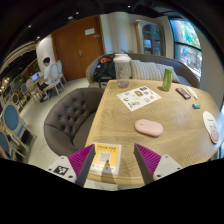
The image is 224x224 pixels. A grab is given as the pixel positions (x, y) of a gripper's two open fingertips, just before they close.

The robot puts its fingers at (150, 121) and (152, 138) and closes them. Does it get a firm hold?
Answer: Yes

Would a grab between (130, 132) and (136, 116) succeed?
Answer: No

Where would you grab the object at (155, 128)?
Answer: [[145, 138], [146, 119]]

